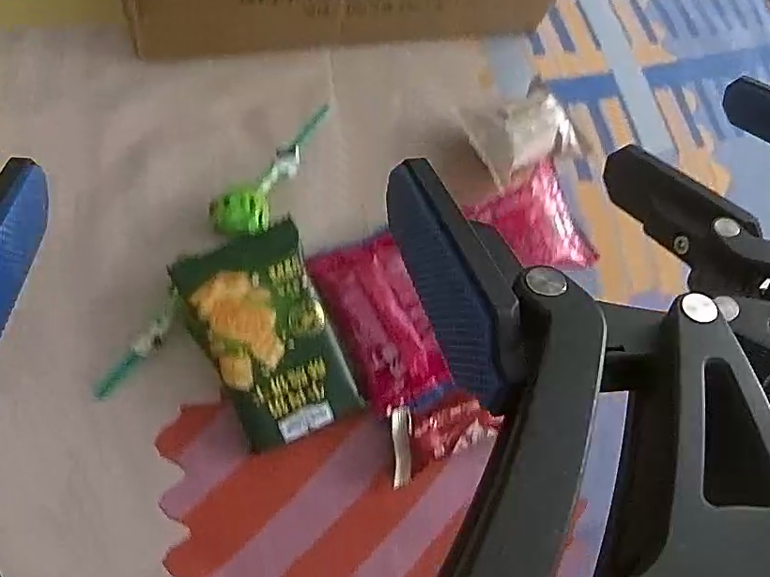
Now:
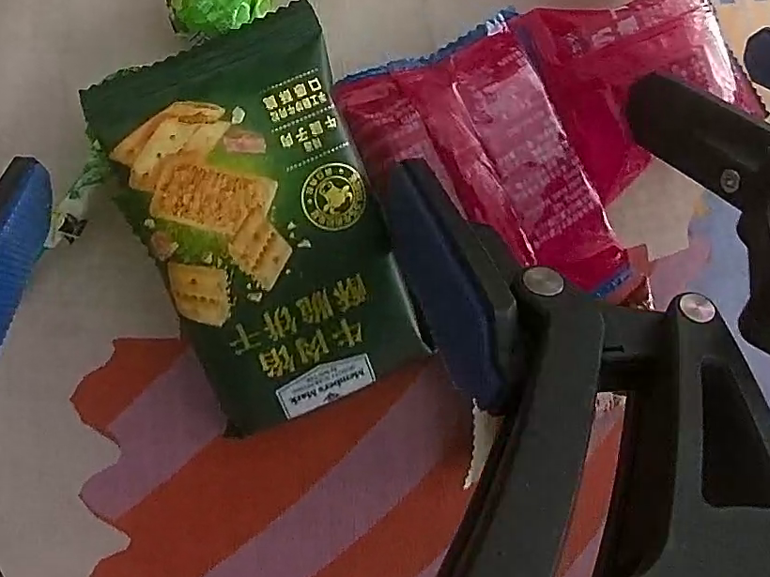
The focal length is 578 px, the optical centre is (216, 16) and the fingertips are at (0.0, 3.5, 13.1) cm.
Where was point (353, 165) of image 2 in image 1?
[316, 303]
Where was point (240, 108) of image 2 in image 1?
[256, 273]
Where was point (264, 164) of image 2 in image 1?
[269, 302]
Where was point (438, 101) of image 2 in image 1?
[366, 267]
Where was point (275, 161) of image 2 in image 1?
[275, 301]
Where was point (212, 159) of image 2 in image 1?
[243, 300]
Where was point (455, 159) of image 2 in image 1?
[376, 299]
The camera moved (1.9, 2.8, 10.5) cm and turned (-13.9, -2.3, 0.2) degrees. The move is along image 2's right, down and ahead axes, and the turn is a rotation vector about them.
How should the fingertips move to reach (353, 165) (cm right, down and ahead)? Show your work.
Match in image 1: (316, 303)
Lens distortion: too large to triangulate
Depth: about 11.2 cm
Right of the camera: about 2.8 cm
Down from the camera: about 3.0 cm
From the fingertips = (right, down, depth) - fingertips = (2.8, 3.0, 11.2) - (0.0, 3.5, 13.1) = (2.8, -0.5, -1.9) cm
Between the fingers? maybe
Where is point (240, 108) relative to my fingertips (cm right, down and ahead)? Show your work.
Match in image 1: (256, 273)
Lens distortion: too large to triangulate
Depth: about 11.4 cm
Right of the camera = (x - centre x) * depth / focal length = (240 - 216) * 11.4 / 578 = 0.5 cm
Down from the camera = (y - centre y) * depth / focal length = (108 - 16) * 11.4 / 578 = 1.8 cm
From the fingertips = (right, down, depth) - fingertips = (0.5, 1.8, 11.4) - (0.0, 3.5, 13.1) = (0.5, -1.7, -1.7) cm
Between the fingers? no
